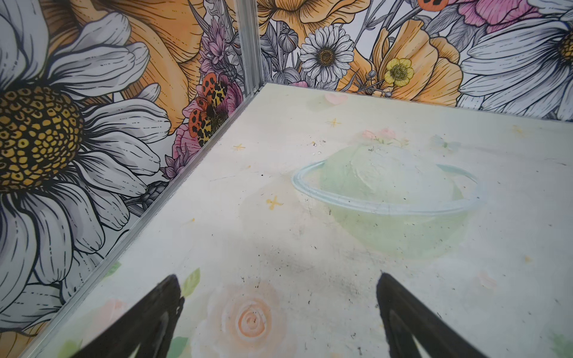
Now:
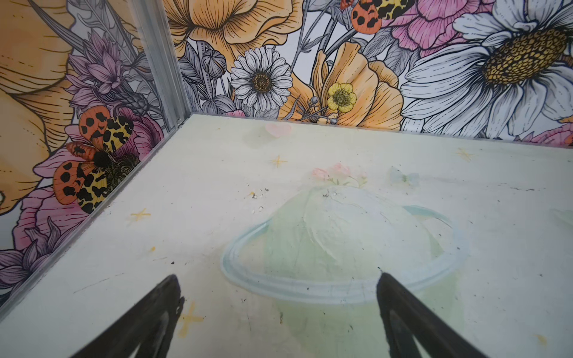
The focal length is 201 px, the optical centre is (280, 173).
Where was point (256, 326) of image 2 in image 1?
[314, 213]
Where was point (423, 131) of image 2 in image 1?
[481, 108]
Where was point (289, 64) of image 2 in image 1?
[353, 41]
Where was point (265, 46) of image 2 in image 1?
[333, 24]
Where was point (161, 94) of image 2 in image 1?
[245, 66]
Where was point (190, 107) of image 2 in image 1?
[263, 77]
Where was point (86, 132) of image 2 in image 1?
[205, 91]
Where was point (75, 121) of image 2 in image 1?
[200, 82]
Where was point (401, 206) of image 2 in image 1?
[435, 164]
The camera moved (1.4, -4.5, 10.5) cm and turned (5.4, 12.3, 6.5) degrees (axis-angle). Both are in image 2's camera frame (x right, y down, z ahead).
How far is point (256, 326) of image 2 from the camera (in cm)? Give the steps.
Same point in image 1: (314, 213)
Lens distortion: small, but non-square pixels can throw off triangulation
Estimated depth ≈ 16.9 cm
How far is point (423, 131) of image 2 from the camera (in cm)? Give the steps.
Same point in image 1: (481, 108)
Lens distortion: small
Corrected for the turn = (481, 108) rotated by (-5.4, -12.3, -6.5) degrees = (400, 121)
Parallax in x = 400 − 423 = -23 px
Pixels from centre = 400 − 280 = 120 px
Depth = (focal length × move right − pixels from centre × move ahead) ÷ parallax = (201 × 1.4 − 120 × 10.5) ÷ (-23) = (281.4 − 1260) ÷ (-23) = -978.6 ÷ (-23) = 42.5 cm
